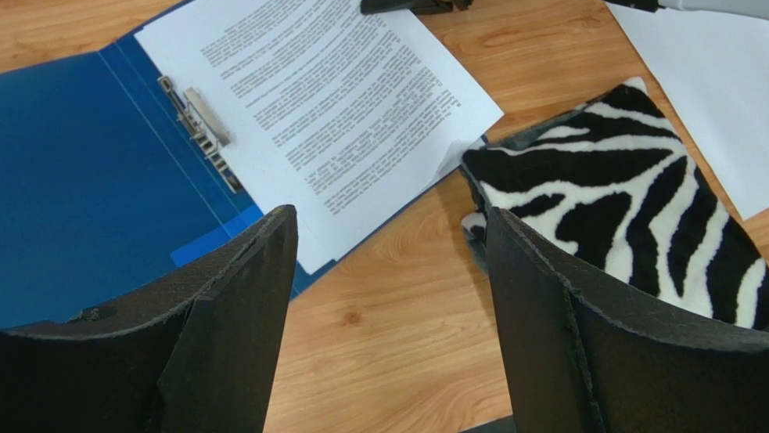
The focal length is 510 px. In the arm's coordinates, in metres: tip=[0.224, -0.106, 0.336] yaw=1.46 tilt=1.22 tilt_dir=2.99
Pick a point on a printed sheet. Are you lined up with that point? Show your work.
Printed sheet: at (321, 92)
Spot straight below the gripper: (354, 299)
Offset right in the picture ~ -0.041 m
Offset up in the picture ~ 0.203 m
Picture right, in the arm's axes = (cos(yaw), sin(yaw)) = (cos(1.46), sin(1.46)) = (0.111, 0.994)
Picture up, in the arm's axes = (-sin(yaw), cos(yaw)) = (-0.994, 0.111)
Move = offset right * picture right + offset up * picture up = -0.041 * (0.111, 0.994) + 0.203 * (-0.994, 0.111) = (-0.206, -0.018) m
Target = tip + move = (0.224, -0.106) + (-0.206, -0.018) = (0.018, -0.124) m
Distance to move = sqrt((-0.206)**2 + (-0.018)**2) = 0.207 m
Lined up (within 0.02 m)? 0.207 >= 0.02, so no
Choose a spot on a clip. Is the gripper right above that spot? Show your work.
Clip: at (197, 133)
Spot straight below the gripper: (354, 299)
Offset right in the picture ~ -0.157 m
Offset up in the picture ~ 0.152 m
Picture right, in the arm's axes = (cos(yaw), sin(yaw)) = (cos(1.46), sin(1.46)) = (0.111, 0.994)
Picture up, in the arm's axes = (-sin(yaw), cos(yaw)) = (-0.994, 0.111)
Move = offset right * picture right + offset up * picture up = -0.157 * (0.111, 0.994) + 0.152 * (-0.994, 0.111) = (-0.169, -0.139) m
Target = tip + move = (0.224, -0.106) + (-0.169, -0.139) = (0.055, -0.245) m
Distance to move = sqrt((-0.169)**2 + (-0.139)**2) = 0.219 m
Lined up (within 0.02 m)? 0.219 >= 0.02, so no
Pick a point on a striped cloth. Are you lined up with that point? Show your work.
Striped cloth: at (627, 210)
Spot straight below the gripper: (354, 299)
Offset right in the picture ~ 0.247 m
Offset up in the picture ~ 0.080 m
Picture right, in the arm's axes = (cos(yaw), sin(yaw)) = (cos(1.46), sin(1.46)) = (0.111, 0.994)
Picture up, in the arm's axes = (-sin(yaw), cos(yaw)) = (-0.994, 0.111)
Move = offset right * picture right + offset up * picture up = 0.247 * (0.111, 0.994) + 0.080 * (-0.994, 0.111) = (-0.052, 0.254) m
Target = tip + move = (0.224, -0.106) + (-0.052, 0.254) = (0.172, 0.148) m
Distance to move = sqrt((-0.052)**2 + 0.254**2) = 0.259 m
Lined up (within 0.02 m)? 0.259 >= 0.02, so no
